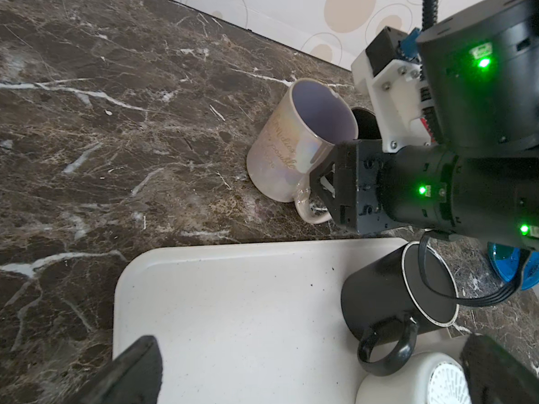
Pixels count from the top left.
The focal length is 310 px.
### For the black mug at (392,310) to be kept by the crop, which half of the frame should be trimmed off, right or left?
Left

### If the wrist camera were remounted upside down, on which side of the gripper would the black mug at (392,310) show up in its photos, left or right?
Left

